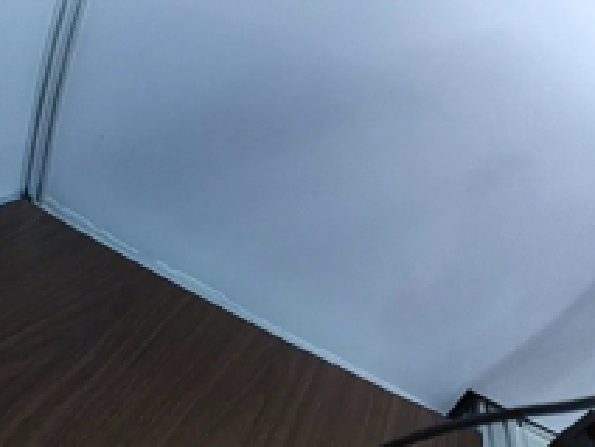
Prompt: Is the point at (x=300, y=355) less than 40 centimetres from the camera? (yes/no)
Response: No.

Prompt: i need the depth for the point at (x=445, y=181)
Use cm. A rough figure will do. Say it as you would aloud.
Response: Fifty centimetres.

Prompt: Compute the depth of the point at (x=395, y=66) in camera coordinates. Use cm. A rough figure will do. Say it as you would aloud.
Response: Forty-eight centimetres.

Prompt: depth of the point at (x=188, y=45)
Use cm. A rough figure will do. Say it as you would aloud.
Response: Fifty-two centimetres.

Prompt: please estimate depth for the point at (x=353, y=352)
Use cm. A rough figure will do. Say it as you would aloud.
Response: Fifty-nine centimetres.

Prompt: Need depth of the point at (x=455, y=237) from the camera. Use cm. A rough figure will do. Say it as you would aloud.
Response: Fifty-two centimetres.

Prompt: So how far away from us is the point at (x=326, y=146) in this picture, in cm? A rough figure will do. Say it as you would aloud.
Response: Fifty-two centimetres.

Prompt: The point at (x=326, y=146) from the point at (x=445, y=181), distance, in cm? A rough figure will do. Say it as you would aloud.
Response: Fourteen centimetres.

